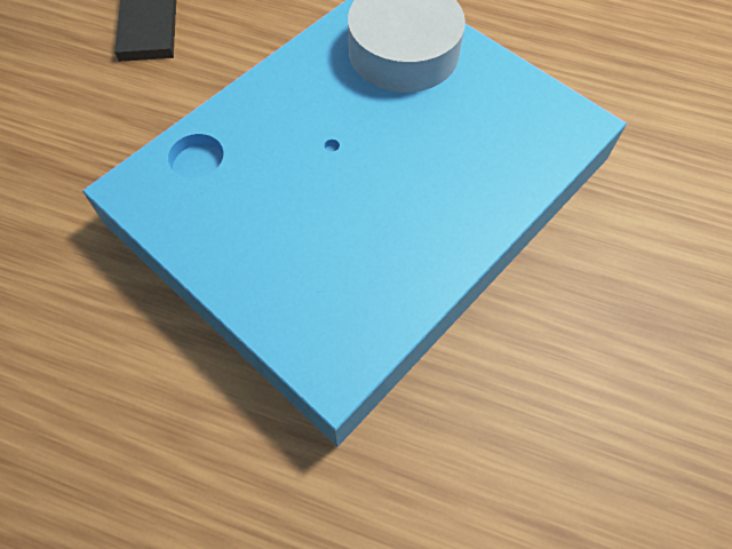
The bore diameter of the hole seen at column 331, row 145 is 0.6 cm.
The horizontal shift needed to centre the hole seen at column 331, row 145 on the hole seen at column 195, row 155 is 5.4 cm.
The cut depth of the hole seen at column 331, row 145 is 0.4 cm.
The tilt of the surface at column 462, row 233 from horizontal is 0°.
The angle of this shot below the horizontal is 62°.
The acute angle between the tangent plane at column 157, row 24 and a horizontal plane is 0°.
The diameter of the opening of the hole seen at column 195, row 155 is 2.2 cm.
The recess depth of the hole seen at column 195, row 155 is 0.7 cm.
